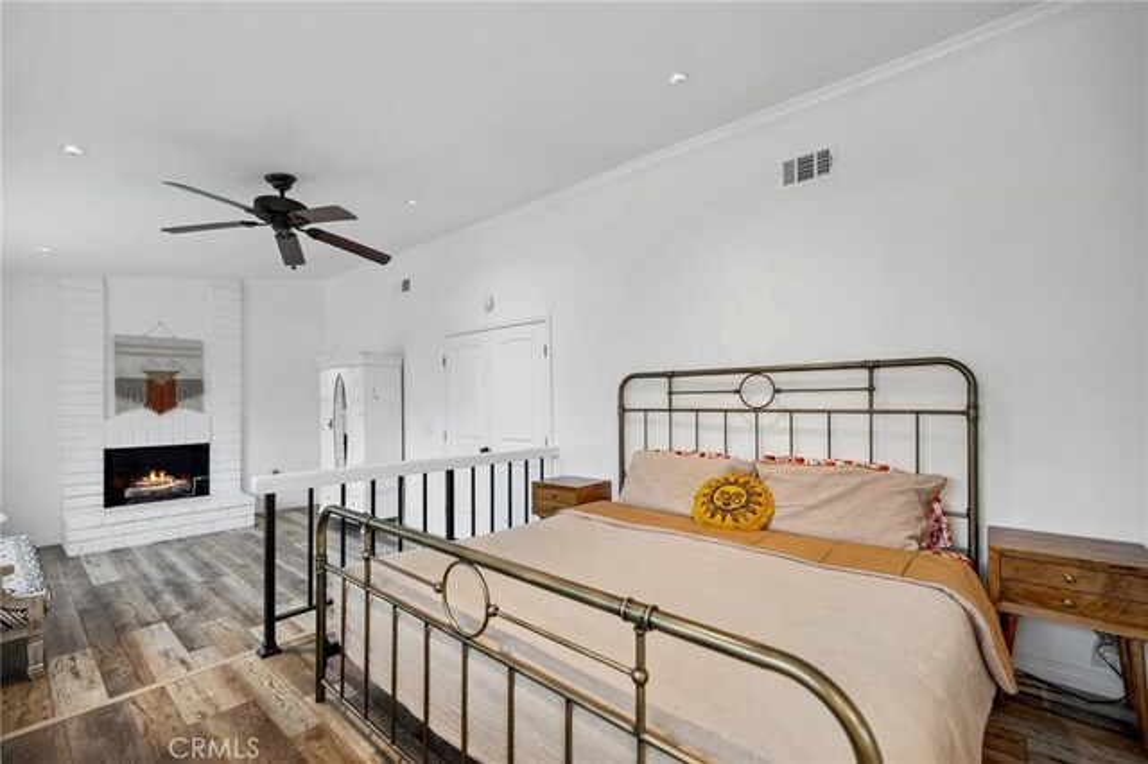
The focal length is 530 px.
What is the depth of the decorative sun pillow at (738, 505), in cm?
264.1
